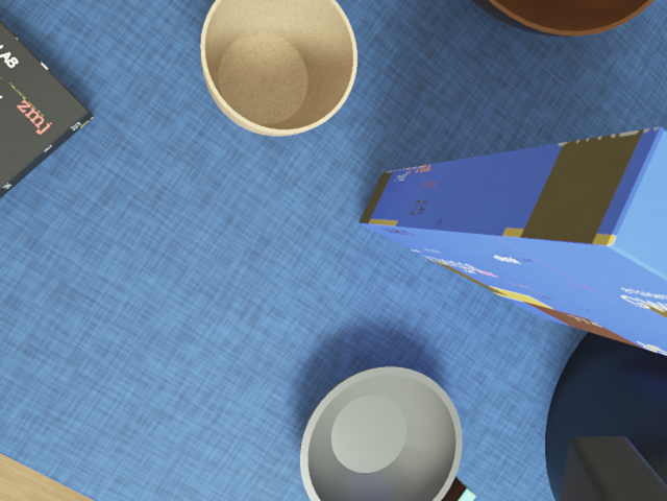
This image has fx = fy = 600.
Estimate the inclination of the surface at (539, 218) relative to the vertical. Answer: 0 deg
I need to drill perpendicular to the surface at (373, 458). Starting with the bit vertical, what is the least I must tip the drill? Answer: 0 deg
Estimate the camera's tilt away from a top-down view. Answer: 15 deg
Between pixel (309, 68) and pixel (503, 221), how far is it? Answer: 17.3 cm
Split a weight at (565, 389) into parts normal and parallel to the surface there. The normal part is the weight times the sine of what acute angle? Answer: 12 deg
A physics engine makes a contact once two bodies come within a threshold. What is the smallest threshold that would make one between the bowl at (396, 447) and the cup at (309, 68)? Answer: 13.0 cm
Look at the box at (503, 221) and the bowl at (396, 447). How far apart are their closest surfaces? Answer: 6.1 cm
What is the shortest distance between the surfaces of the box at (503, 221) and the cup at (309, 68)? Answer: 4.9 cm
